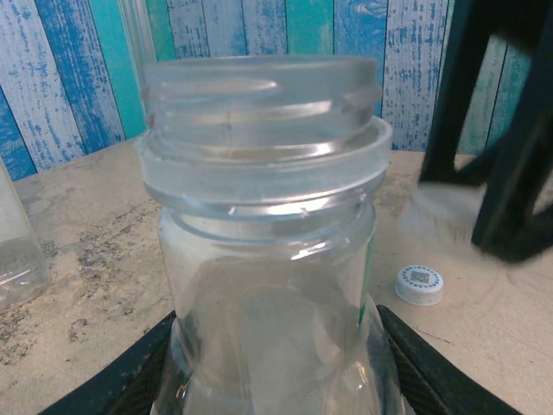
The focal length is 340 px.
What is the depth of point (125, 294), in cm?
25.1
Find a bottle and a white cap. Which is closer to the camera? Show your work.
Bottle: pixel (23, 274), depth ~ 26.2 cm
White cap: pixel (419, 285), depth ~ 22.3 cm
Comparison: 22.3 < 26.2
Closer to the camera: white cap
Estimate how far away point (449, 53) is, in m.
0.117
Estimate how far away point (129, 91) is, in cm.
68.5
